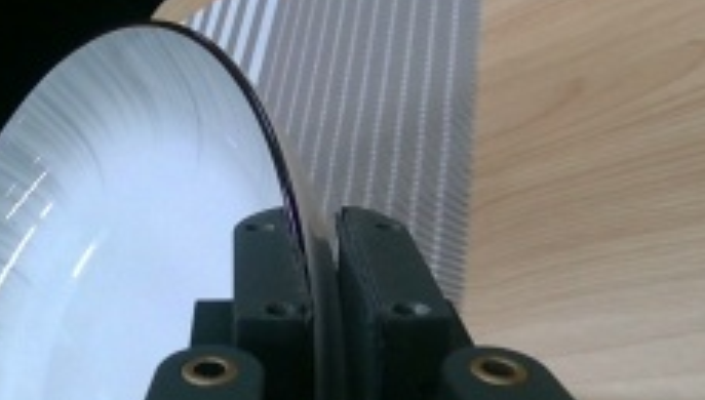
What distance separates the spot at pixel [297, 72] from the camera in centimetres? About 39.4 cm
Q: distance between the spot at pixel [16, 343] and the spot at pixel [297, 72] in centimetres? About 24.2 cm
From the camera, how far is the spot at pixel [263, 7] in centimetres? About 45.9 cm
